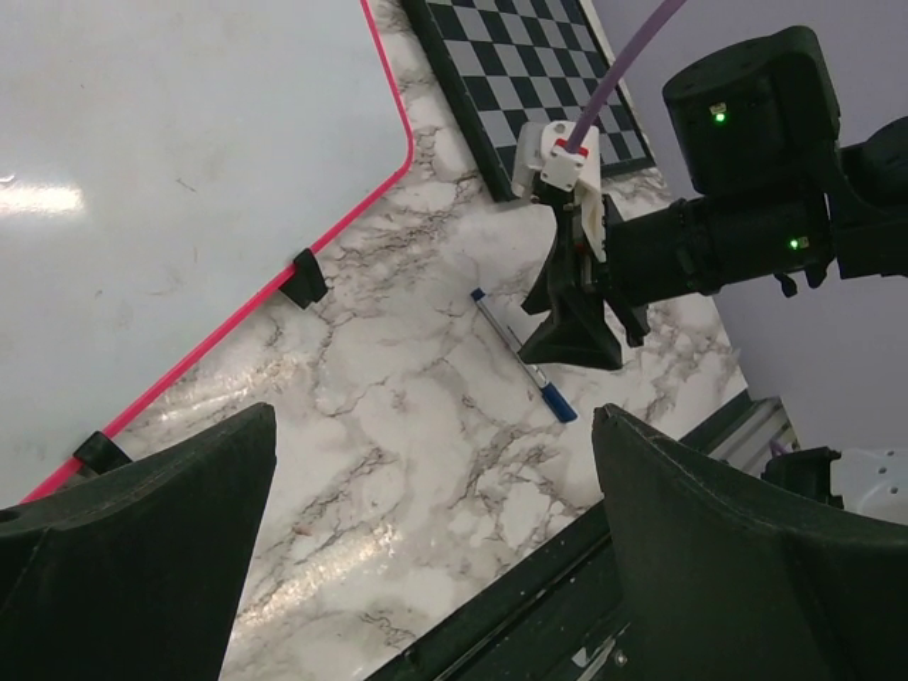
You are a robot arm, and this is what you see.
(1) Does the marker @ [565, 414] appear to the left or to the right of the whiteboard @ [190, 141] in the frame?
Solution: Right
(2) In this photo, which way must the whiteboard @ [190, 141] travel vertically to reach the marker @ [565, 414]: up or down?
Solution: Down
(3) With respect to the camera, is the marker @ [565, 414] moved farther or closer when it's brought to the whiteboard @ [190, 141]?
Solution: Closer
